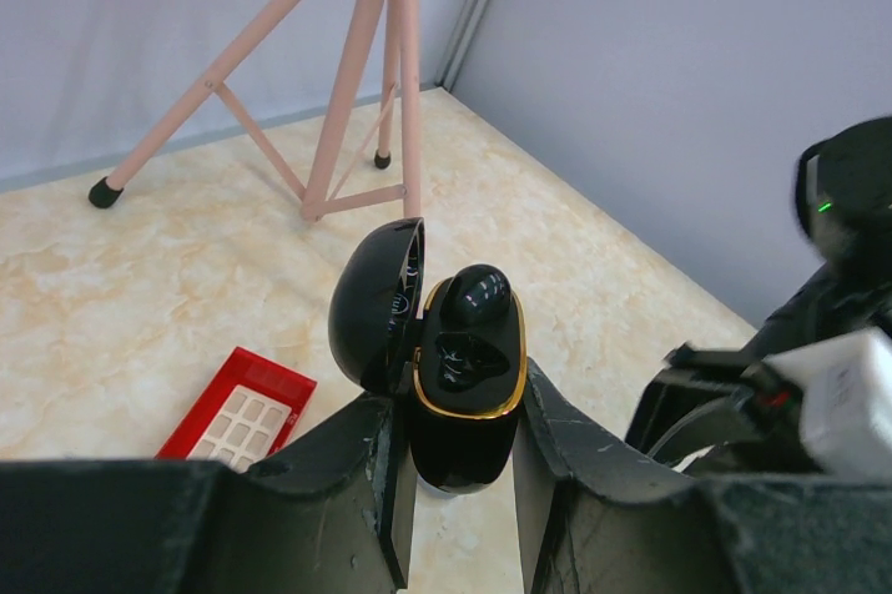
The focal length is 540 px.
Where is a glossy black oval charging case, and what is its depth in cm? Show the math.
Location: (444, 358)
Edges: (362, 241), (512, 442)
Size in the image = sqrt((512 - 362)**2 + (442 - 241)**2) = 251 px
Physical size ~ 5.1 cm
Depth = focal length * physical size / size in the image = 540 * 5.1 / 251 = 11.0 cm
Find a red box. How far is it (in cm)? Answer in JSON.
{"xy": [235, 427], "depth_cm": 38.2}
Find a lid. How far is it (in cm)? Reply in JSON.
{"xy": [374, 302], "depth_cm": 9.9}
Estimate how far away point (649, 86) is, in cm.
77.7
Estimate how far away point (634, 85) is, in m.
0.79
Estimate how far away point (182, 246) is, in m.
0.47
